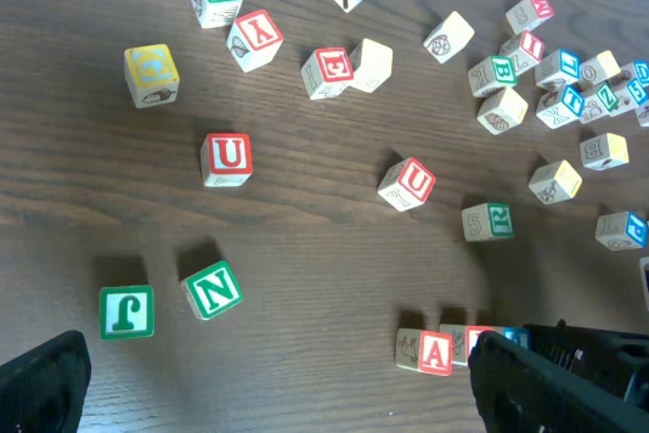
Input: How much should the hand move in the plane at right angles to the fingers to point right at the cube near x=450, y=37?
Output: 0.169 m right; 0.060 m up
Input: fingertips to the green block near x=213, y=288, forward component along the approach axis only?
Output: 0.135 m
Input: Which way should the end effector shift to line up with the red-edged block near x=436, y=346, left or right?
Output: right
Input: How far does the TCP still need to travel forward to reach the level of the cube near x=450, y=37?
Output: 0.349 m
Input: Would you say the green block near x=213, y=288 is left or right of the gripper?
Output: left
